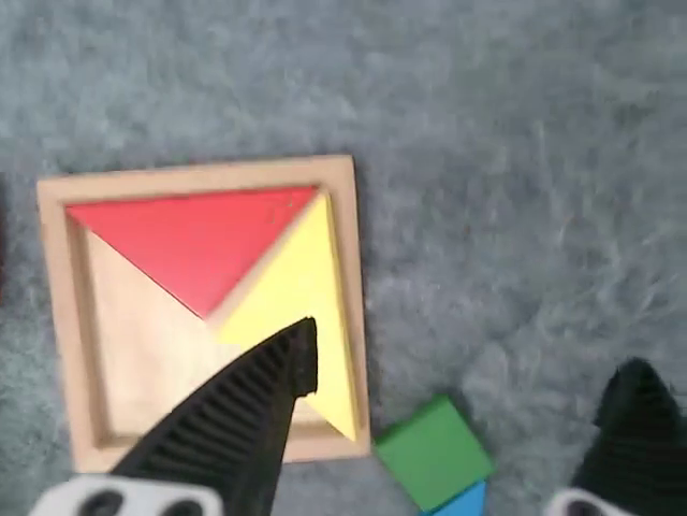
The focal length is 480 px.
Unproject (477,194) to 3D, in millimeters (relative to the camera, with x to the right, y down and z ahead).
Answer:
(49, -25, 191)

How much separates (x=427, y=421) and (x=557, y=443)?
0.186ft

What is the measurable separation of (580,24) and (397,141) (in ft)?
0.265

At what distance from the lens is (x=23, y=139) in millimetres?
194

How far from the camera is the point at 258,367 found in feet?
0.343

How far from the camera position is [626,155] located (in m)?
0.187

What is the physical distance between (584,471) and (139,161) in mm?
183

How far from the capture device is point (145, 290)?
19.6 centimetres

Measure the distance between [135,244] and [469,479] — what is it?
0.528 ft

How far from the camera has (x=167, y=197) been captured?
0.607 ft

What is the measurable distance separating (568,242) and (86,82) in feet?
0.656

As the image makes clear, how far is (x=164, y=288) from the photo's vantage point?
188mm

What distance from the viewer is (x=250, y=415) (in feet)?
0.301

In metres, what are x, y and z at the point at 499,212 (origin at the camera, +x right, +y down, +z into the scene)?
(0.058, -0.018, 0.191)

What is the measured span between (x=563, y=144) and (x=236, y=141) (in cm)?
12.7

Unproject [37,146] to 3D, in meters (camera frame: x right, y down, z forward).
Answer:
(-0.126, -0.045, 0.194)

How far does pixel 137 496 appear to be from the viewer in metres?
0.072

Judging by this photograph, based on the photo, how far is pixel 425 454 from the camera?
0.636ft
